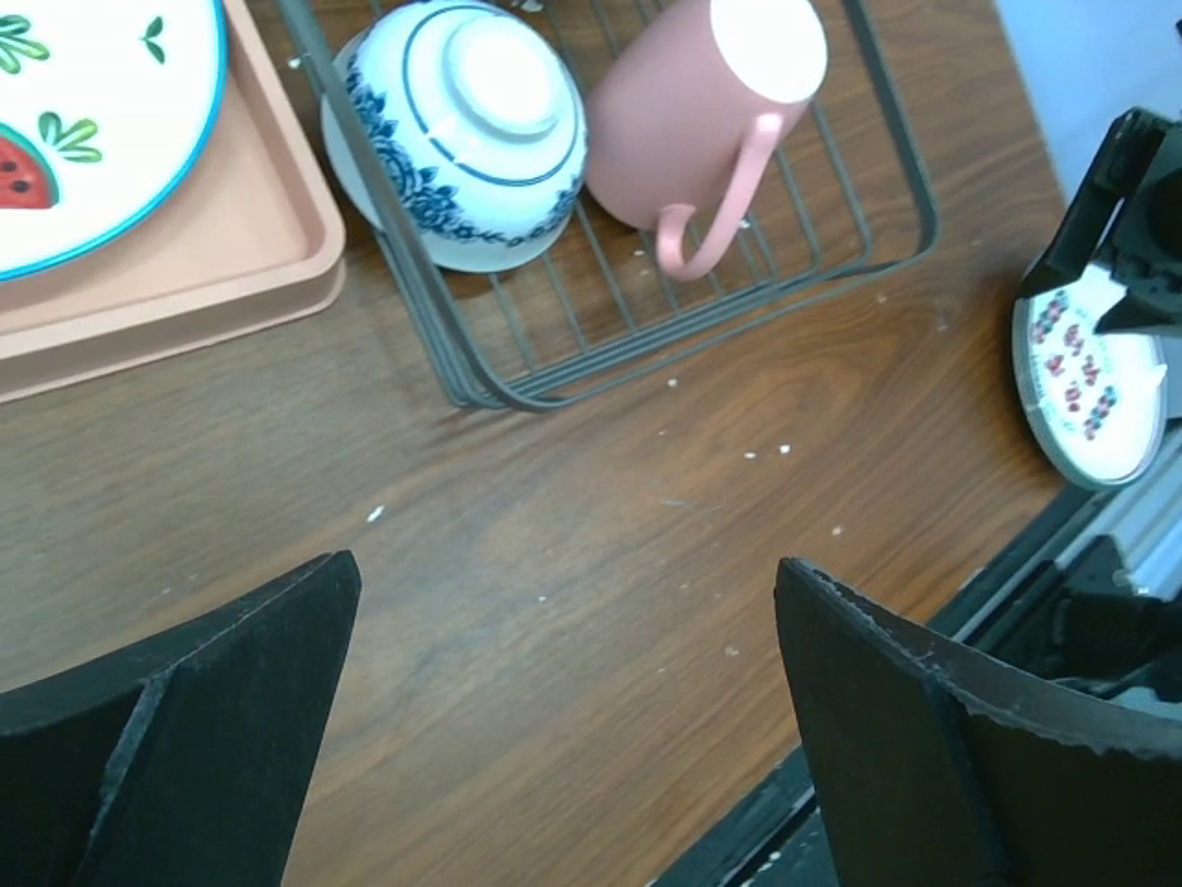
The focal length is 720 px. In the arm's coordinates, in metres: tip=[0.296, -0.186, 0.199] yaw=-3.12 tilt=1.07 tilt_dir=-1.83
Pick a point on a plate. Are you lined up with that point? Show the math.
Plate: at (108, 84)
Spot straight below the gripper: (379, 564)
Error right in the image ≈ -0.112 m
Error up in the image ≈ 0.169 m
Image right, in the arm's axes = (cos(yaw), sin(yaw)) = (cos(-3.12), sin(-3.12)) = (-1.000, -0.022)
Image up, in the arm's axes = (-sin(yaw), cos(yaw)) = (0.022, -1.000)
Move = error right · image right + error up · image up = -0.112 · (-1.000, -0.022) + 0.169 · (0.022, -1.000) = (0.116, -0.167) m
Goal = tip + move = (0.296, -0.186) + (0.116, -0.167) = (0.412, -0.353) m
Distance to move = √(0.116² + (-0.167)²) = 0.203 m
Lined up (within 0.02 m)? 0.203 ≥ 0.02, so no
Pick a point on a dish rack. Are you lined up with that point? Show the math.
Dish rack: at (540, 337)
Spot straight below the gripper: (379, 564)
Error right in the image ≈ 0.072 m
Error up in the image ≈ 0.112 m
Image right, in the arm's axes = (cos(yaw), sin(yaw)) = (cos(-3.12), sin(-3.12)) = (-1.000, -0.022)
Image up, in the arm's axes = (-sin(yaw), cos(yaw)) = (0.022, -1.000)
Move = error right · image right + error up · image up = 0.072 · (-1.000, -0.022) + 0.112 · (0.022, -1.000) = (-0.070, -0.114) m
Goal = tip + move = (0.296, -0.186) + (-0.070, -0.114) = (0.226, -0.300) m
Distance to move = √((-0.070)² + (-0.114)²) = 0.134 m
Lined up (within 0.02 m)? 0.134 ≥ 0.02, so no
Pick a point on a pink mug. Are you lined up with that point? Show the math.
Pink mug: at (691, 111)
Spot straight below the gripper: (379, 564)
Error right in the image ≈ 0.094 m
Error up in the image ≈ 0.184 m
Image right, in the arm's axes = (cos(yaw), sin(yaw)) = (cos(-3.12), sin(-3.12)) = (-1.000, -0.022)
Image up, in the arm's axes = (-sin(yaw), cos(yaw)) = (0.022, -1.000)
Move = error right · image right + error up · image up = 0.094 · (-1.000, -0.022) + 0.184 · (0.022, -1.000) = (-0.090, -0.186) m
Goal = tip + move = (0.296, -0.186) + (-0.090, -0.186) = (0.206, -0.372) m
Distance to move = √((-0.090)² + (-0.186)²) = 0.207 m
Lined up (within 0.02 m)? 0.207 ≥ 0.02, so no
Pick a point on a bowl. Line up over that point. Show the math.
Bowl: at (466, 100)
Spot straight below the gripper: (379, 564)
Error right in the image ≈ 0.005 m
Error up in the image ≈ 0.170 m
Image right, in the arm's axes = (cos(yaw), sin(yaw)) = (cos(-3.12), sin(-3.12)) = (-1.000, -0.022)
Image up, in the arm's axes = (-sin(yaw), cos(yaw)) = (0.022, -1.000)
Move = error right · image right + error up · image up = 0.005 · (-1.000, -0.022) + 0.170 · (0.022, -1.000) = (-0.001, -0.170) m
Goal = tip + move = (0.296, -0.186) + (-0.001, -0.170) = (0.295, -0.356) m
Distance to move = √((-0.001)² + (-0.170)²) = 0.170 m
Already lined up (within 0.02 m)? 0.170 ≥ 0.02, so no
